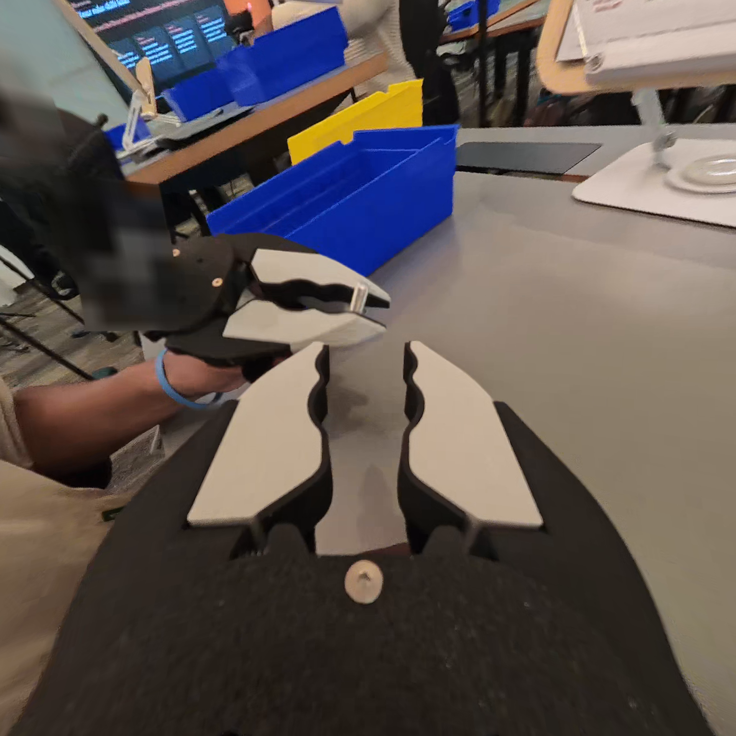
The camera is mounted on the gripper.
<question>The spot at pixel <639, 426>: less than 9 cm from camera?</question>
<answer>no</answer>
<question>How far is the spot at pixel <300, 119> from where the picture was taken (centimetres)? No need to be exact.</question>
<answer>approximately 70 cm</answer>
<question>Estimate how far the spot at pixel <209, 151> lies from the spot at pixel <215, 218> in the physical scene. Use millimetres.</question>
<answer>approximately 316 mm</answer>
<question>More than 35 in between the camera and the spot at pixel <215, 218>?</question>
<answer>no</answer>
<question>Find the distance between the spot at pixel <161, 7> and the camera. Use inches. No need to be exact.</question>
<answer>approximately 99 in</answer>
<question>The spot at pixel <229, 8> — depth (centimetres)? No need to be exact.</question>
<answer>approximately 265 cm</answer>
